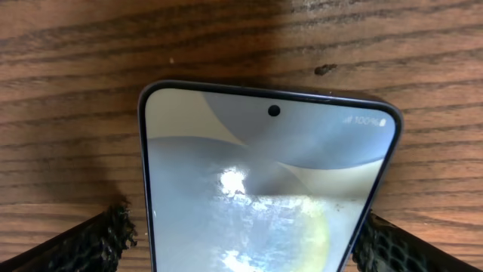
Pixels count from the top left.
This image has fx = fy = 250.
> tell me up or down in the wrist image to point at the phone
up
> The phone sideways from the fingers: how far? Answer in cm.
right 0.9 centimeters
> In this picture, how far from the camera is the phone? Answer in cm.
7.8 centimeters
